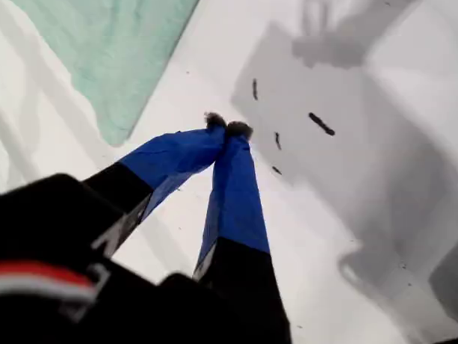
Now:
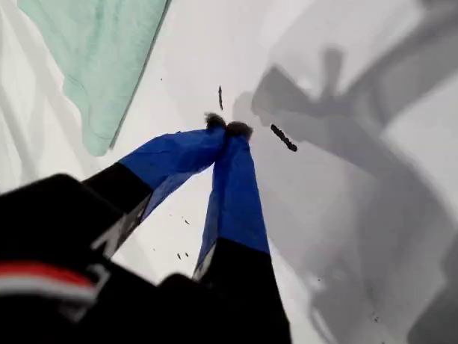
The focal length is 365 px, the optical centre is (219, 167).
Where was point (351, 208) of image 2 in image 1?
[383, 180]
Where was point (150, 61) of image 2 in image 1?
[175, 55]
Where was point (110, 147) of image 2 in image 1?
[128, 138]
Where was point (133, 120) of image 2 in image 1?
[154, 110]
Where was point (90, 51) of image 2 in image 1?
[103, 44]
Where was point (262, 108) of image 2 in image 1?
[298, 98]
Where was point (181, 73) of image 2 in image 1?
[211, 67]
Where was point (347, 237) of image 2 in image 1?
[379, 204]
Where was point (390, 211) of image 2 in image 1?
[418, 181]
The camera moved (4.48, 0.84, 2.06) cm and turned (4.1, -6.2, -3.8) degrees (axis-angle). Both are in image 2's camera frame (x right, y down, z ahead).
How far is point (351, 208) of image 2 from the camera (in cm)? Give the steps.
Match in image 1: (383, 180)
Lens distortion: small
Corrected for the turn = (383, 180) rotated by (-4.1, 6.2, 3.8) degrees = (432, 221)
Shift in x = 432 - 351 = 81 px
Pixels from centre = 432 - 219 = 213 px
Depth = (focal length × move right - pixels from centre × move ahead) / shift = (365 × 4.48 - 213 × 2.06) / 81 = (1635.2 - 438.78) / 81 = 1196.42 / 81 = 14.8 cm
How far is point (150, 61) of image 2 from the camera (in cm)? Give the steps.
Match in image 1: (175, 55)
Lens distortion: small
Corrected for the turn = (175, 55) rotated by (-4.1, 6.2, 3.8) degrees = (222, 82)
Shift in x = 222 - 150 = 72 px
Pixels from centre = 222 - 219 = 3 px
Depth = (focal length × move right - pixels from centre × move ahead) / shift = (365 × 4.48 - 3 × 2.06) / 72 = (1635.2 - 6.18) / 72 = 1629.02 / 72 = 22.6 cm
